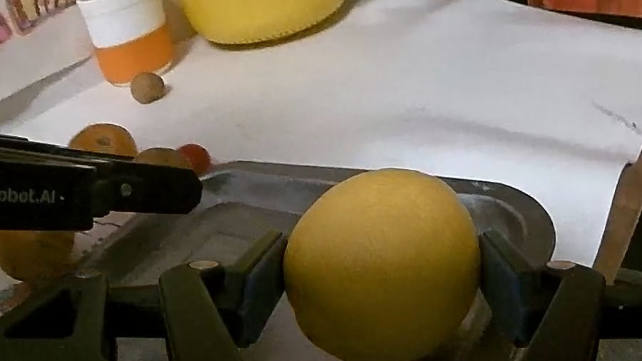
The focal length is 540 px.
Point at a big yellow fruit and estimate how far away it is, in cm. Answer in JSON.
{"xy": [382, 261], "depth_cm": 11.4}
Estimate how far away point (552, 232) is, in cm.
18.8
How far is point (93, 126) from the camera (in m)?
0.295
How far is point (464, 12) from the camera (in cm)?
50.0
